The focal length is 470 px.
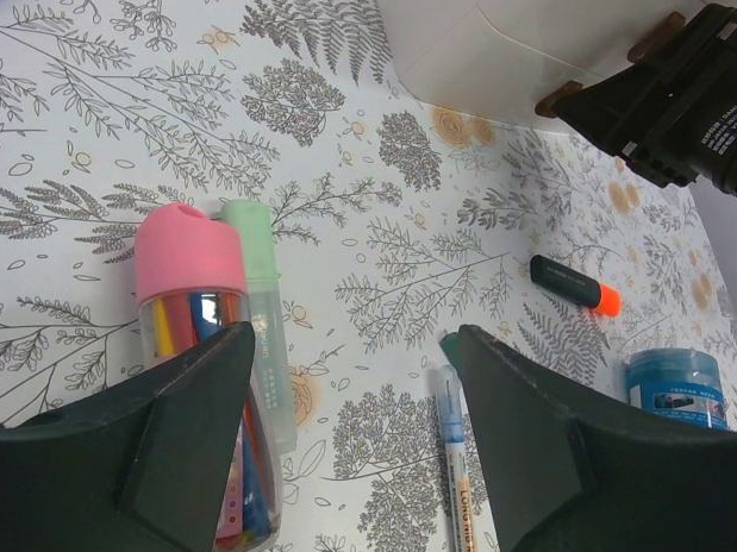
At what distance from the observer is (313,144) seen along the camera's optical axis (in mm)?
279

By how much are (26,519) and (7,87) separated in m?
0.204

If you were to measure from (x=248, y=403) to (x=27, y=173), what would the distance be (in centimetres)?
13.0

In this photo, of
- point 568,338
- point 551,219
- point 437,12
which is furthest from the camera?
point 551,219

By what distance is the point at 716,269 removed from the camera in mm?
645

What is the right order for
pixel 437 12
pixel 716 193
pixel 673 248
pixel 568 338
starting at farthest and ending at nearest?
pixel 716 193 > pixel 673 248 > pixel 568 338 > pixel 437 12

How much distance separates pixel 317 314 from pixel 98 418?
0.572 ft

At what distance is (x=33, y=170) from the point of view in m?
0.186

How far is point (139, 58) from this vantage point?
228 mm

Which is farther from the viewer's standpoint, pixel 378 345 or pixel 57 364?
pixel 378 345

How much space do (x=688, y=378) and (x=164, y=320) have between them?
0.387 m

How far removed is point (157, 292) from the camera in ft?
0.556

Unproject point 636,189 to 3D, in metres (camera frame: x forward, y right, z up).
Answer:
(0.556, 0.317, 0.102)

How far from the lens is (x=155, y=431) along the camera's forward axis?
7.9cm

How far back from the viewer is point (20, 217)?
178 mm

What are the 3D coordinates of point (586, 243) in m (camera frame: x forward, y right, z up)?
(0.445, 0.206, 0.031)

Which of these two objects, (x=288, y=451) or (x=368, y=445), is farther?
(x=368, y=445)

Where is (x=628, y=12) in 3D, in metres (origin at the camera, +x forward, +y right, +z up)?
(0.302, 0.168, 0.170)

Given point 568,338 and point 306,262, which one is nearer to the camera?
point 306,262

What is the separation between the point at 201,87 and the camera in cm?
24.4

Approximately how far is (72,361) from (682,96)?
0.365 m

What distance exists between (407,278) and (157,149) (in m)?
0.158

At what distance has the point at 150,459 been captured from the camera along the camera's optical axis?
78 mm
